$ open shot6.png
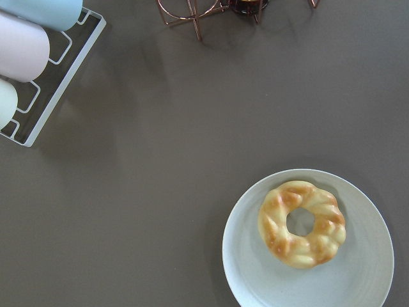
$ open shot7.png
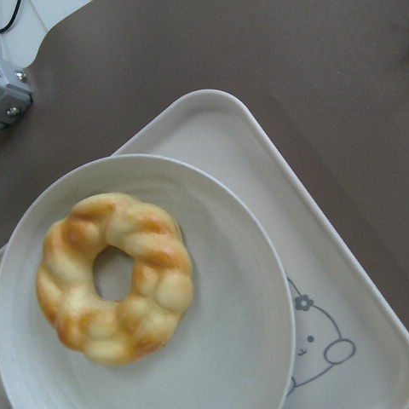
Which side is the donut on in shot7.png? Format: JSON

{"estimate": "left"}

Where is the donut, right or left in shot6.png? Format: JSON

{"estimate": "right"}

